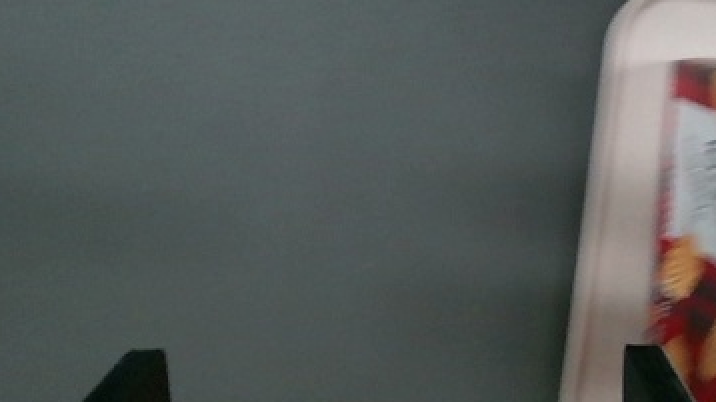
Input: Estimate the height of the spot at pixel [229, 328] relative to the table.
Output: 0 mm
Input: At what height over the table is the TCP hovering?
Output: 254 mm
